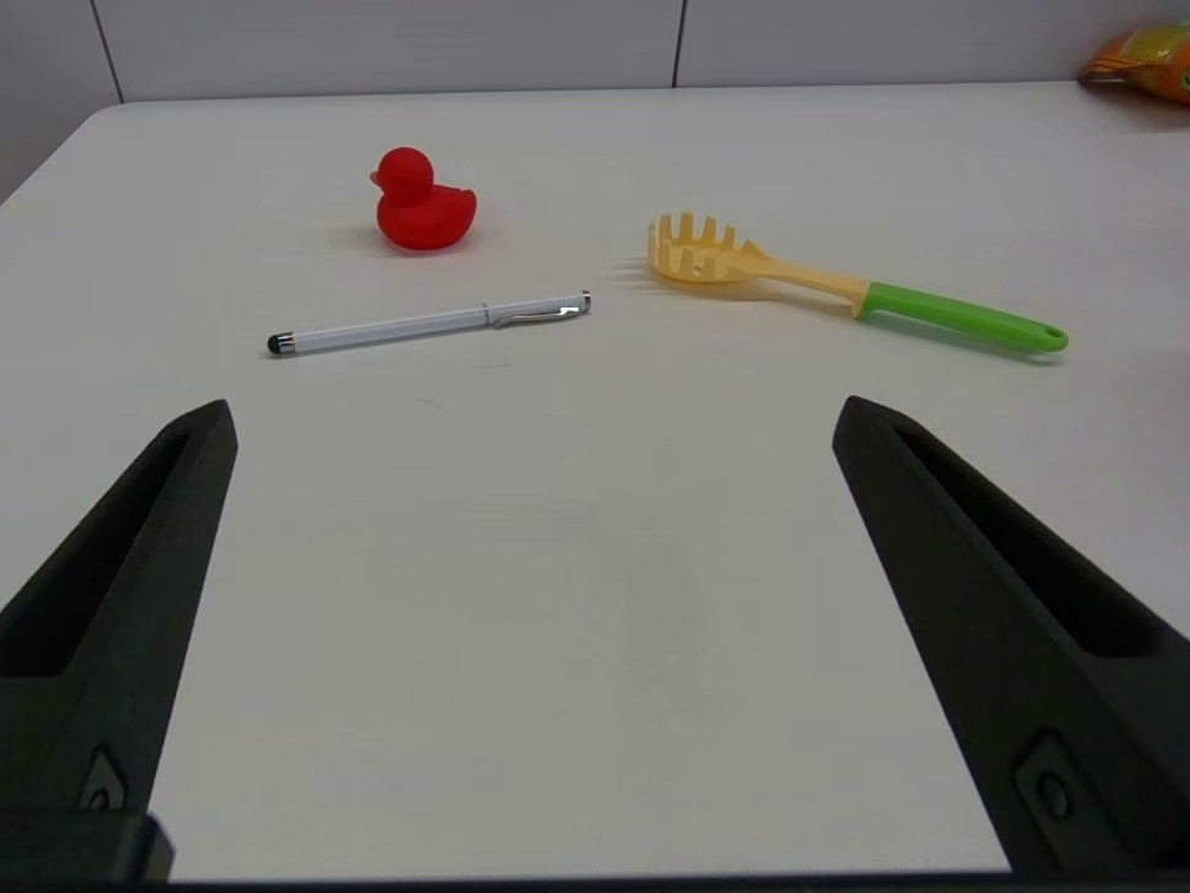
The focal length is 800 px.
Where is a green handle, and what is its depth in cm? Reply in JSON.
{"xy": [966, 318], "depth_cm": 32.4}
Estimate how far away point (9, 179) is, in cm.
61.0
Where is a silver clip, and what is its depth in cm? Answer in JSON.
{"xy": [564, 311], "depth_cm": 35.2}
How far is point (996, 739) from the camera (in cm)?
8.3
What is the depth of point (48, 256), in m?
0.408
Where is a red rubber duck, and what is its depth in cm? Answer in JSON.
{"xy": [427, 212], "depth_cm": 38.9}
